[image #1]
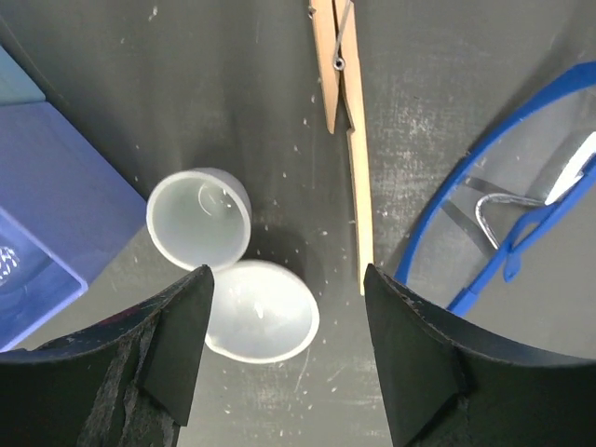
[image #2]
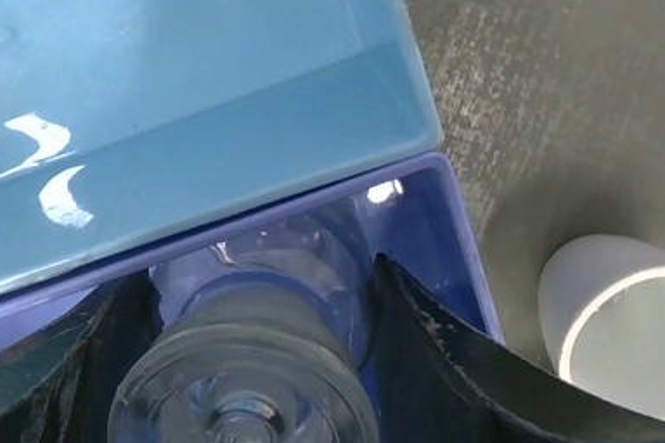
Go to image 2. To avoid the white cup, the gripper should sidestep left.
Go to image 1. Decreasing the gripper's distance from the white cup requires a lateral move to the left.
